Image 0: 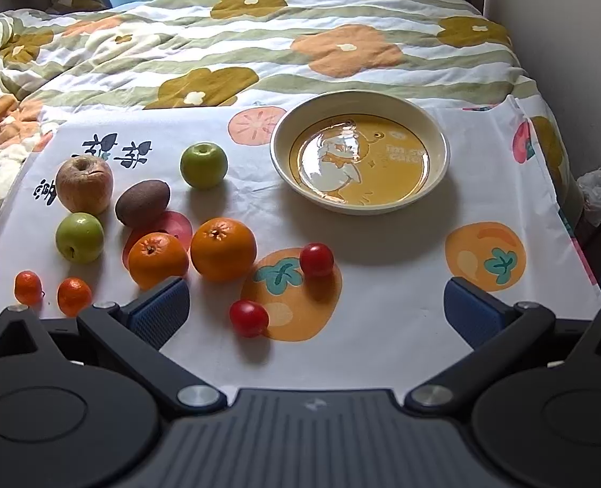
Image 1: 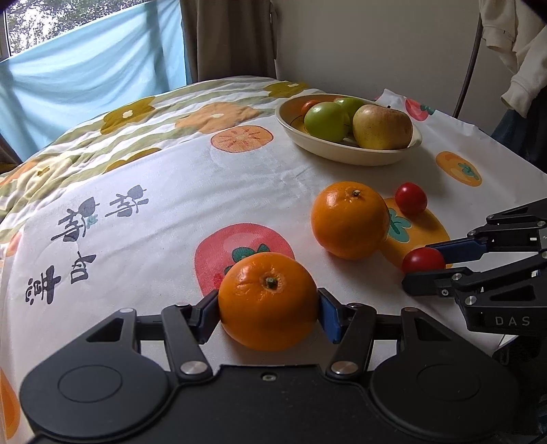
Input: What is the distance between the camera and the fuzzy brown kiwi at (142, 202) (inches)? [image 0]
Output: It's roughly 15.9 in from the lens.
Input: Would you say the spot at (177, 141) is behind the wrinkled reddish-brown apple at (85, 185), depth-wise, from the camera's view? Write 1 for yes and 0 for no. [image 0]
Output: 1
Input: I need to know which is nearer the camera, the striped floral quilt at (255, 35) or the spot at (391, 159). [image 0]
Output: The closer one is the spot at (391, 159).
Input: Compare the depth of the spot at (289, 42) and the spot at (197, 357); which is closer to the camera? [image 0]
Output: The spot at (197, 357) is closer.
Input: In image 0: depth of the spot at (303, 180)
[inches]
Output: Close to 17.2 in.
